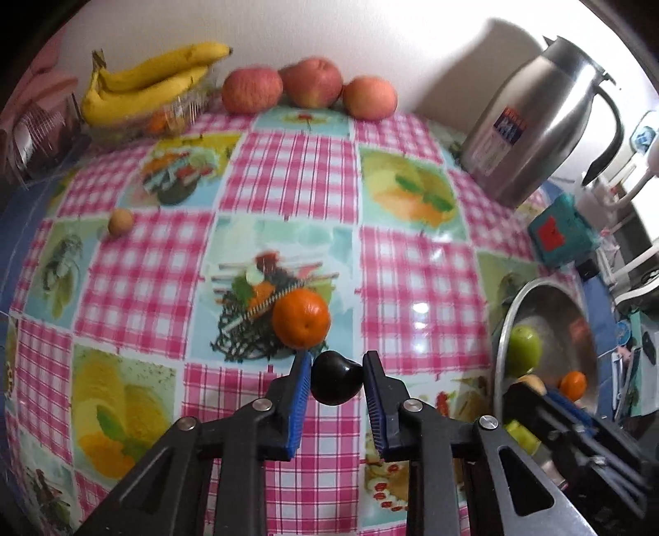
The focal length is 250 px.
Question: What's the distance from my viewpoint to the spot at pixel column 315, row 183? Give it in millimetres. Number only.
Answer: 220

Question: The spot at pixel column 269, row 358 and the spot at pixel column 243, row 138: which of them is farther from the lens?
Answer: spot at pixel column 243, row 138

Question: Looking at this photo, what's the depth of the spot at pixel column 386, row 339? Give it in millimetres. Number only.
Answer: 181

Question: Does the camera see the spot at pixel column 513, row 398 from a shorter distance than the spot at pixel column 269, row 223? Write 1 for yes and 0 for no.
Answer: 1

Question: The spot at pixel column 269, row 358 to the spot at pixel column 269, row 223, how far? Give it in millimetres. Number only.
Answer: 107

Question: Between the spot at pixel column 513, row 398 and the spot at pixel column 386, row 339, what's the distance? Give it in millimetres. Number only.
Answer: 101

Question: So how far away from us is the spot at pixel column 407, row 227 in this picture? Give it in millimetres. Number only.
Answer: 223

